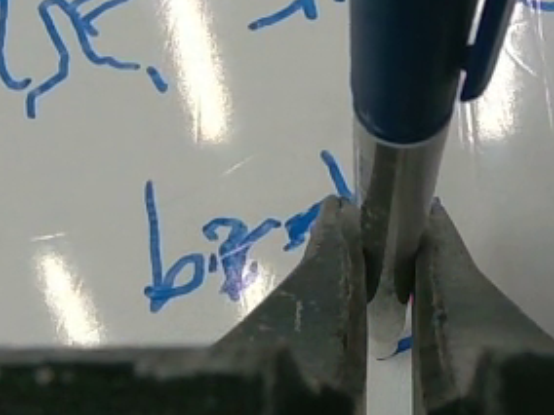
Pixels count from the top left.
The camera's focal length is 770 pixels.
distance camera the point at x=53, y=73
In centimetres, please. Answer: approximately 22.9 centimetres
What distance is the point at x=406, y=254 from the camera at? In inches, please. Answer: approximately 4.5 inches
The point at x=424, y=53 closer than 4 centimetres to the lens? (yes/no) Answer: no
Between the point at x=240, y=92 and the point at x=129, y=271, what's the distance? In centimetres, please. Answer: approximately 5.9 centimetres
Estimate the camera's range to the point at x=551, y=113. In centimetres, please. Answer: approximately 16.5 centimetres
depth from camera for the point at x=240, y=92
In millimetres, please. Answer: approximately 202 millimetres
